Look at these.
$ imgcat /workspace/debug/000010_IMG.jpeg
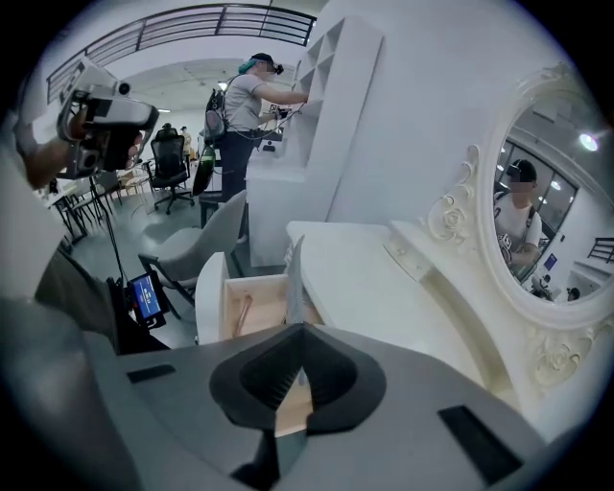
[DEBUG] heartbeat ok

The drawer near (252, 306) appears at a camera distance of 36.0 cm.
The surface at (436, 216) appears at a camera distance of 36.1 cm.
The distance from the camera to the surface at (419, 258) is 33.6 cm.
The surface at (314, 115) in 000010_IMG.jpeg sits 106.0 cm from the camera.
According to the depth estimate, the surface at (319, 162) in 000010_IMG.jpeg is 82.2 cm from the camera.
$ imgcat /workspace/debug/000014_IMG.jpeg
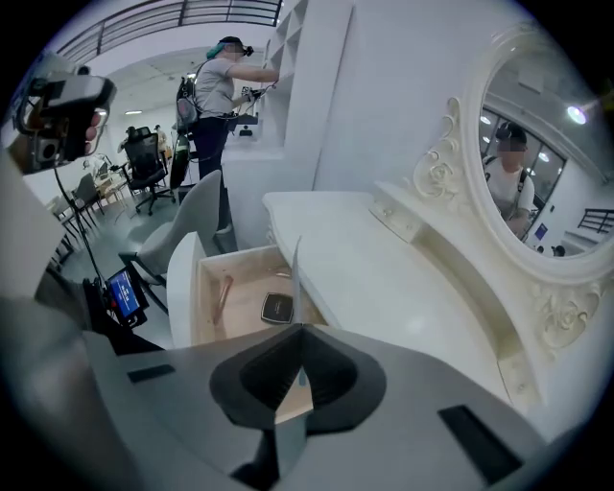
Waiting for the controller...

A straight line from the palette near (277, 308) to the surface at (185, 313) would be 17.7 cm long.
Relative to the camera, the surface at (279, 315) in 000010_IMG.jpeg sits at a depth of 35.6 cm.
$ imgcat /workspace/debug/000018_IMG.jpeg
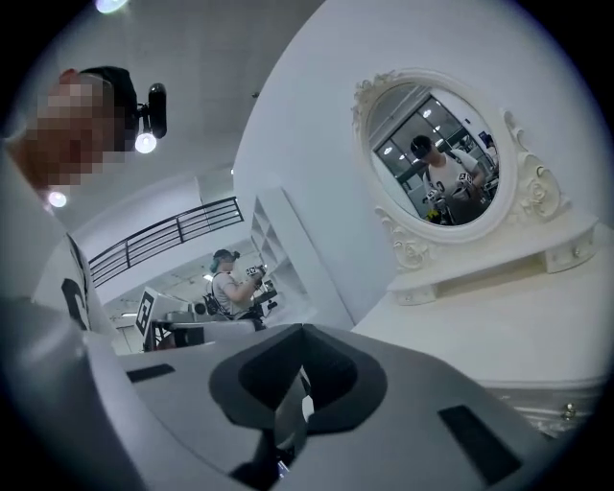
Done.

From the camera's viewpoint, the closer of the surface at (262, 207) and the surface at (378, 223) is the surface at (378, 223).
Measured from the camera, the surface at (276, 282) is 175.5 cm away.
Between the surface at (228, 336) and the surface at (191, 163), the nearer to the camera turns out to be the surface at (228, 336).
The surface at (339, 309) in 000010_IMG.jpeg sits 25.3 cm from the camera.
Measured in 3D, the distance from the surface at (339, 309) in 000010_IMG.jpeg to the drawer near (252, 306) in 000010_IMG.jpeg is 23.1 cm.
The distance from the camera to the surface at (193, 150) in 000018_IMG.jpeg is 285.5 cm.
